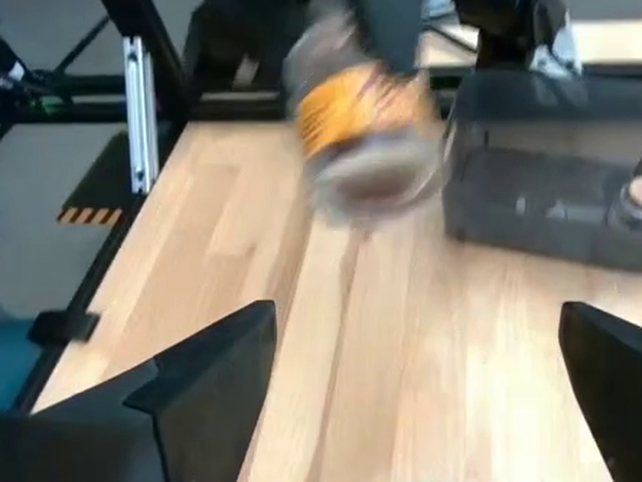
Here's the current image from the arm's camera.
Work out how far the spot at column 35, row 194 is from the camera's viewpoint.
(A) 1930 millimeters (B) 1191 millimeters (C) 736 millimeters (D) 454 millimeters
-> A
Please report the distance between the lens and the spot at column 481, row 243.
(A) 384 millimeters (B) 1601 millimeters (C) 784 millimeters
-> A
how far away is the spot at column 271, row 62 from the camera in this shot
(A) 176 millimeters (B) 42 millimeters (C) 362 millimeters (D) 86 millimeters
-> A
Report the depth value at the spot at column 605, row 318.
(A) 21 millimeters (B) 88 millimeters (C) 43 millimeters
-> B
What's the distance from my viewpoint to the spot at column 186, row 469?
(A) 68 millimeters (B) 31 millimeters
-> A
Where along the depth axis is the spot at column 18, row 241, counting from the camera?
(A) 1015 millimeters (B) 5473 millimeters (C) 3121 millimeters (D) 1780 millimeters
-> D
